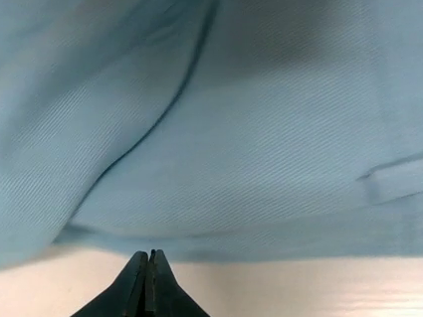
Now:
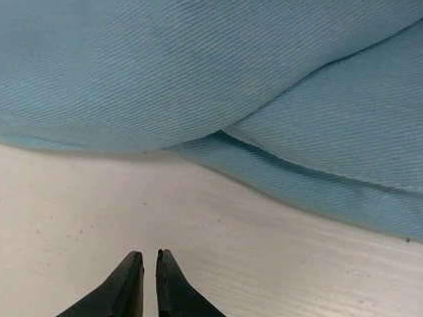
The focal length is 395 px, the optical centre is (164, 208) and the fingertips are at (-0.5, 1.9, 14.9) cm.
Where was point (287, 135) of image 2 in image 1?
[106, 218]
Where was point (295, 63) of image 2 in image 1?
[81, 173]
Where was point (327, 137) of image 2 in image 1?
[130, 211]
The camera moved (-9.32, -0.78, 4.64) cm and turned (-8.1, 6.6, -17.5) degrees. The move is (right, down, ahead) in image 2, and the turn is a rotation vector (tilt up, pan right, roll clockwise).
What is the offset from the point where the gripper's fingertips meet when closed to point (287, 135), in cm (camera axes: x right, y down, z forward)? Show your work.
In image 1: (106, 218)
Lens distortion: small
Without the rotation = (106, 218) rotated by (8.1, -6.6, 17.5) degrees = (67, 137)
Parallax in x = 67 - 287 = -220 px
Pixels from centre = 67 - 164 = -97 px
Depth = (focal length * move right - pixels from centre * move ahead) / parallax = (395 * (-9.32) - (-97) * 4.64) / (-220) = (-3681.4 - (-450.08)) / (-220) = -3231.32 / (-220) = 14.7 cm
Right of the camera = (x - centre x) * depth / focal length = (287 - 164) * 14.7 / 395 = 4.6 cm
Down from the camera = (y - centre y) * depth / focal length = (135 - 208) * 14.7 / 395 = -2.7 cm
From the fingertips = (right, down, depth) - fingertips = (4.6, -2.7, 14.7) - (-0.5, 1.9, 14.9) = (5.1, -4.6, -0.2) cm
If I closed now, would that point be between the fingertips? no
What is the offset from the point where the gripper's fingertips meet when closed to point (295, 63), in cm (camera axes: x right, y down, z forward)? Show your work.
In image 1: (81, 173)
Lens distortion: small
Without the rotation = (81, 173) rotated by (8.1, -6.6, 17.5) degrees = (54, 82)
Parallax in x = 54 - 295 = -241 px
Pixels from centre = 54 - 164 = -110 px
Depth = (focal length * move right - pixels from centre * move ahead) / parallax = (395 * (-9.32) - (-110) * 4.64) / (-241) = (-3681.4 - (-510.4)) / (-241) = -3171 / (-241) = 13.2 cm
Right of the camera = (x - centre x) * depth / focal length = (295 - 164) * 13.2 / 395 = 4.4 cm
Down from the camera = (y - centre y) * depth / focal length = (63 - 208) * 13.2 / 395 = -4.8 cm
From the fingertips = (right, down, depth) - fingertips = (4.4, -4.8, 13.2) - (-0.5, 1.9, 14.9) = (4.9, -6.7, -1.7) cm
If I closed now, would that point be between the fingertips? no
